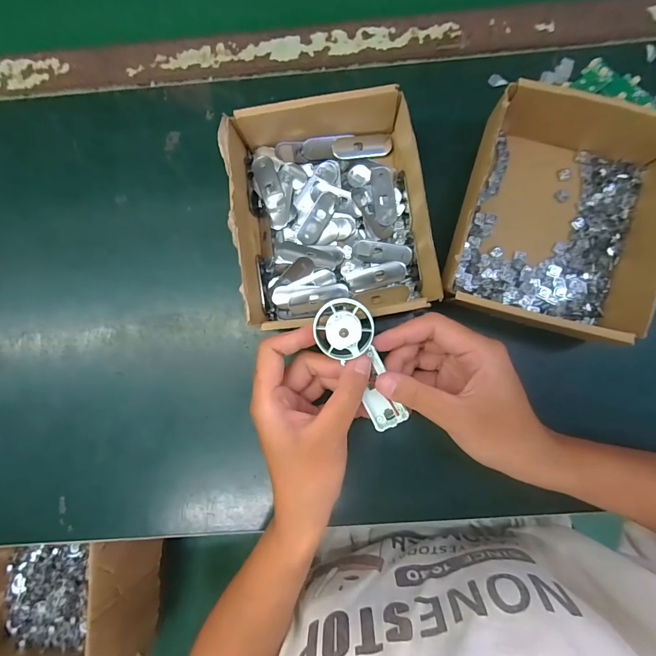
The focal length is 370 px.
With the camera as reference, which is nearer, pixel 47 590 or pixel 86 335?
pixel 86 335

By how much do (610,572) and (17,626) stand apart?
1.370m

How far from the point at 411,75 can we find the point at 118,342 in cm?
35.0

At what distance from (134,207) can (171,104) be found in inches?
3.87

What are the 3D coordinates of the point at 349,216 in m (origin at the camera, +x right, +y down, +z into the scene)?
(0.018, -0.096, 0.317)

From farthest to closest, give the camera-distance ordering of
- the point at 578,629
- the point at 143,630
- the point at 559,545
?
1. the point at 143,630
2. the point at 559,545
3. the point at 578,629

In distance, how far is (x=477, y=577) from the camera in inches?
10.49

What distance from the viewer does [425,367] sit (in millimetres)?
279

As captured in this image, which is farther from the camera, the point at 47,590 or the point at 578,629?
the point at 47,590

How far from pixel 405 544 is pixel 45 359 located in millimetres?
371

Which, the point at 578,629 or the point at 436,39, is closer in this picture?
the point at 578,629

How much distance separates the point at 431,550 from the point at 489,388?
7.50 inches

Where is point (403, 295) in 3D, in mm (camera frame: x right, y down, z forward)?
(64, -27, 312)

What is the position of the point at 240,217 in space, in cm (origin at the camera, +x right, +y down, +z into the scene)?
(-6.7, -8.5, 28.5)

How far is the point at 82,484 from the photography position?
32.6cm

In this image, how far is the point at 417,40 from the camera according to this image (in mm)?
325

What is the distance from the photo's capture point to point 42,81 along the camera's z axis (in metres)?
0.336

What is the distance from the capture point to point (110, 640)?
0.737m

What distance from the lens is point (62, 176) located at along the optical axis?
335 mm

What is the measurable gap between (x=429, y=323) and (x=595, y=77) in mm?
274

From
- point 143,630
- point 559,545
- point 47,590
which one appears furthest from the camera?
point 47,590

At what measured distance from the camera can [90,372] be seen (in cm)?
32.8

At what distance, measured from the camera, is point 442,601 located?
261 mm
